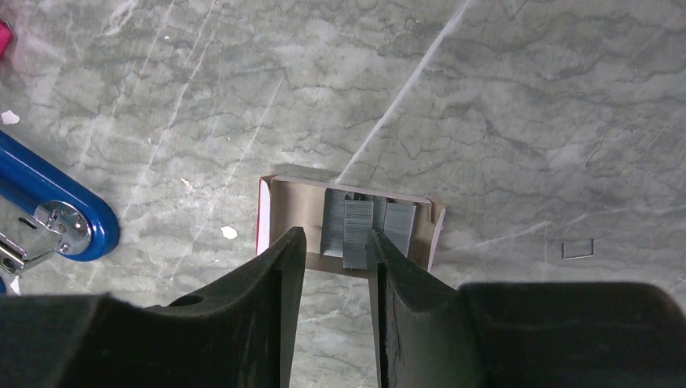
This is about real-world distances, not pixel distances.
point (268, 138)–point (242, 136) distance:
0.012 meters
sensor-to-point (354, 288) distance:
0.171 meters
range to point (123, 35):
0.142 meters
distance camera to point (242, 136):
0.151 meters
